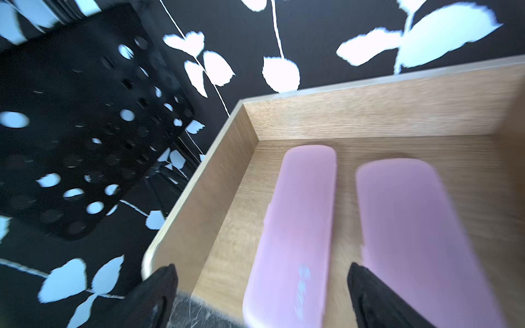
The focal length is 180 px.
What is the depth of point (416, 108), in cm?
21.5
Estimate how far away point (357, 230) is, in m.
0.200
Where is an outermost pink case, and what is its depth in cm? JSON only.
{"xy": [285, 294], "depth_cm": 18.5}
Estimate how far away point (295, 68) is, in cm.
36.7
